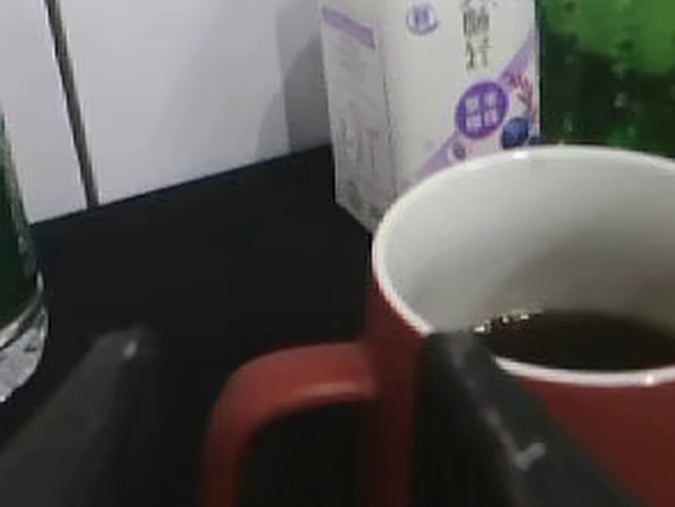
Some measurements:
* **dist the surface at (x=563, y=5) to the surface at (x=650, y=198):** 12.7 centimetres
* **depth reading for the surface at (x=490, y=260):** 25.6 centimetres
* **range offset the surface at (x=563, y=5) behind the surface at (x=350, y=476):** 6.4 centimetres
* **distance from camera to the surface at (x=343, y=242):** 37.9 centimetres
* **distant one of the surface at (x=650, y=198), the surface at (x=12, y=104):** the surface at (x=12, y=104)
